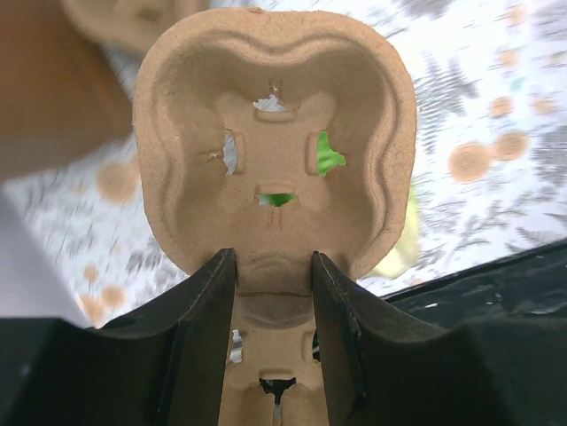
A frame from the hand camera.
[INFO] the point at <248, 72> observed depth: 132 mm
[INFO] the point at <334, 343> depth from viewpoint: 88 mm
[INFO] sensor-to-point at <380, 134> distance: 128 mm
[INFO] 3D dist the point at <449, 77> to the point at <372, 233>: 258 mm
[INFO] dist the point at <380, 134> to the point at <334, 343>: 78 mm
